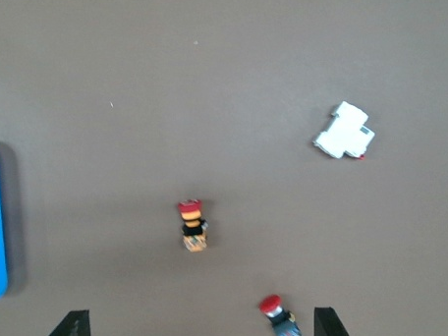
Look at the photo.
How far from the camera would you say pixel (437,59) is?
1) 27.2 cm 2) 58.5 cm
2) 58.5 cm
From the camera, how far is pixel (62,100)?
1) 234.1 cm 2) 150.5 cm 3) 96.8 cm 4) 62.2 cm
4) 62.2 cm
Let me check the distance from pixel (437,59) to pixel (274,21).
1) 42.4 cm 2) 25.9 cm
2) 25.9 cm
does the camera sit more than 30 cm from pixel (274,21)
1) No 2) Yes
2) Yes
